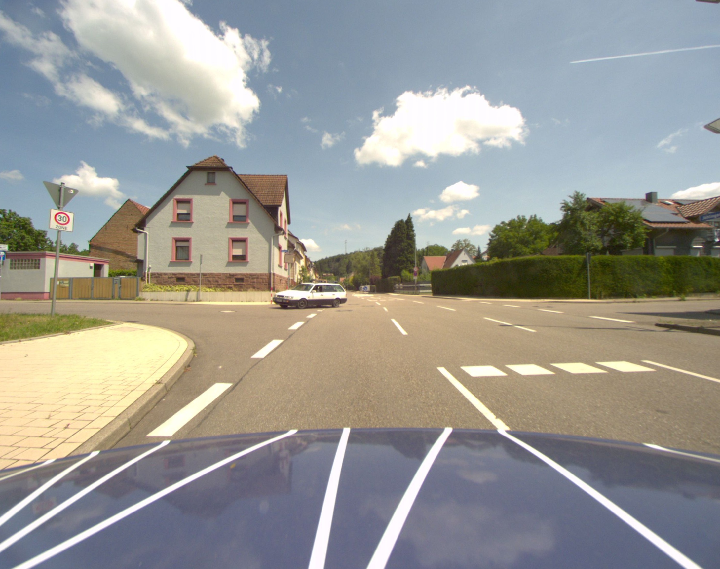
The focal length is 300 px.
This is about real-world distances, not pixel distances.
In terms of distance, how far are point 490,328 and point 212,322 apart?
981cm

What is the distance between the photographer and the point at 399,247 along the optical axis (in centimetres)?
5614

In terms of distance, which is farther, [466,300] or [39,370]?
[466,300]

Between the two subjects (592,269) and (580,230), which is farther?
(580,230)

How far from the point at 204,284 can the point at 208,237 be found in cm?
333

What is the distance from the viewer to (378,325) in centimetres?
1121

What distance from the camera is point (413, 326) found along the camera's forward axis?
430 inches

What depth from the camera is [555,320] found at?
1228 centimetres

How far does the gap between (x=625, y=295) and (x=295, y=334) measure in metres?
23.7

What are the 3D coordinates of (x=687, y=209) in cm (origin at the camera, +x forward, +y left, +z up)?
(2721, -2817, 650)

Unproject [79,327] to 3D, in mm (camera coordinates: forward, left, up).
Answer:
(8190, 7970, -1216)

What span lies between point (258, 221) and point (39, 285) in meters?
15.3

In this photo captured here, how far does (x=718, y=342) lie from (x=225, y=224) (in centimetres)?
2317

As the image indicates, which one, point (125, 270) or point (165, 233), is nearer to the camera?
point (165, 233)

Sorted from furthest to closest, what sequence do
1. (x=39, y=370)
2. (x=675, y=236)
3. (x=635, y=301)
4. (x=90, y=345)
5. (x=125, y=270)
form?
(x=125, y=270), (x=675, y=236), (x=635, y=301), (x=90, y=345), (x=39, y=370)

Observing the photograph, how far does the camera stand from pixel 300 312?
1500cm

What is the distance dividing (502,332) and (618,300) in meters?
18.1

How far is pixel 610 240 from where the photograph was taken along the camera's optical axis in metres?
23.9

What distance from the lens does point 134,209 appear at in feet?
98.8

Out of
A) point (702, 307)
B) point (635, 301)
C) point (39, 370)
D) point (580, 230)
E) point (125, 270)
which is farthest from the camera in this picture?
point (125, 270)

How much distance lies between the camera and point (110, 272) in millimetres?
27307

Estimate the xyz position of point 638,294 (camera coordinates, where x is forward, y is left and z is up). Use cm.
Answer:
(2171, -1917, -66)

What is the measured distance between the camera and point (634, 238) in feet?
75.4
